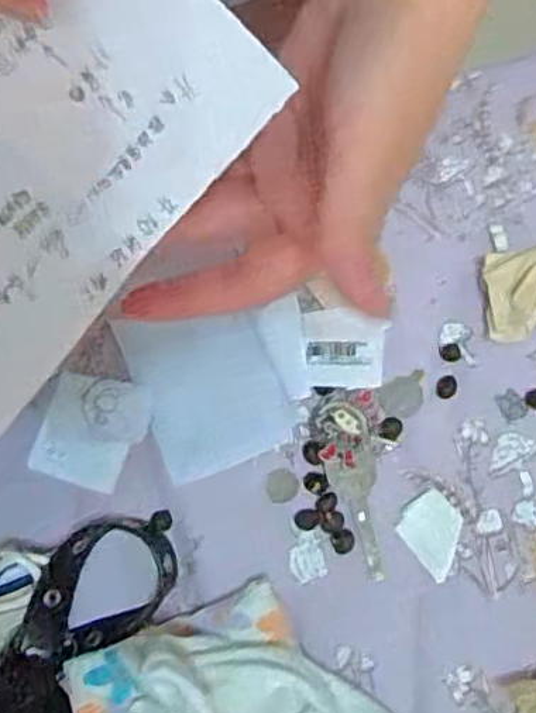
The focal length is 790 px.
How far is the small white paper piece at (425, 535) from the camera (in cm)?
43.8
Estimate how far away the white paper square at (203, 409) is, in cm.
45.3
